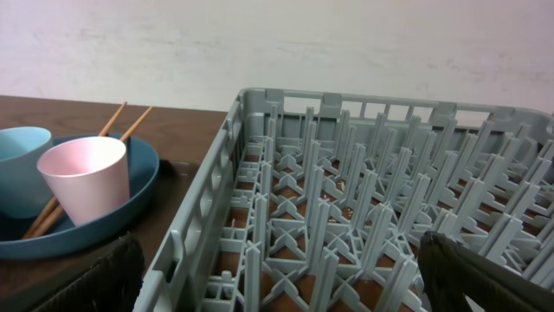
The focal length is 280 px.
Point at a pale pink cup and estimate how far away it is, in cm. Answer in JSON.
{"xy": [81, 165], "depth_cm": 30.2}
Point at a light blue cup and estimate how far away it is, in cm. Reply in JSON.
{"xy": [26, 141], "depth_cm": 31.3}
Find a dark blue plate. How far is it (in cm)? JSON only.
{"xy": [67, 238], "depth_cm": 24.9}
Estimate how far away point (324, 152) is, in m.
0.461
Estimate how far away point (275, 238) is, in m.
0.303
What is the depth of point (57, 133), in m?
0.495
